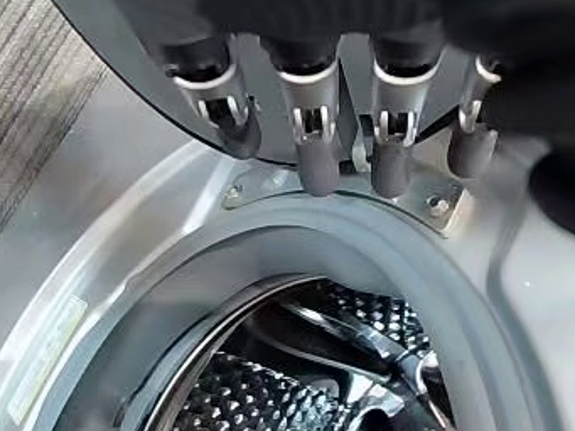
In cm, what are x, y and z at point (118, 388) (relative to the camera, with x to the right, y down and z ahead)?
(-12.8, 13.3, 41.2)

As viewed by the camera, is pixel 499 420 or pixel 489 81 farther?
pixel 499 420

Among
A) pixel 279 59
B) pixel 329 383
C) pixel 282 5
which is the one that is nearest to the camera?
pixel 282 5

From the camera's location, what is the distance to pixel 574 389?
164 mm

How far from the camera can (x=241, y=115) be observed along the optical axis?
150mm

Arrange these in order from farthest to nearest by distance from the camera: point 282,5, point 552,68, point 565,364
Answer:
point 565,364, point 282,5, point 552,68

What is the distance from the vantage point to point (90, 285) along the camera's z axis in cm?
43.7

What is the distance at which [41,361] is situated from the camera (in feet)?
1.403

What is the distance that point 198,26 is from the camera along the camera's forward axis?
0.096 meters

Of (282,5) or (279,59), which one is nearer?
(282,5)

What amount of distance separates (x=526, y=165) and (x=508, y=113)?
162 millimetres

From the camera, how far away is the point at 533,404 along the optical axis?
169 millimetres

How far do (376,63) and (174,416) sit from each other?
42.0 cm

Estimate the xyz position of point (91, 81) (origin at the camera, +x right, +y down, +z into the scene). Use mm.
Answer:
(-216, -147, 638)

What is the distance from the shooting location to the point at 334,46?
0.121 metres

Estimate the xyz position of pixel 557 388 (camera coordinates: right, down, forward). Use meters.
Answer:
(0.093, 0.060, 0.167)

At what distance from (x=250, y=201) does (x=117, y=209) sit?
163 mm

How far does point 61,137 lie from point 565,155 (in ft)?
2.084

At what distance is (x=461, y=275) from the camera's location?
21.0 centimetres

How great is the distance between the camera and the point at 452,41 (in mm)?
73

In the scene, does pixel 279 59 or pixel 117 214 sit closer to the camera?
pixel 279 59

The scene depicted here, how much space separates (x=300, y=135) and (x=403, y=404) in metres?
0.601

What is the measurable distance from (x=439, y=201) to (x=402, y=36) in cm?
14.4
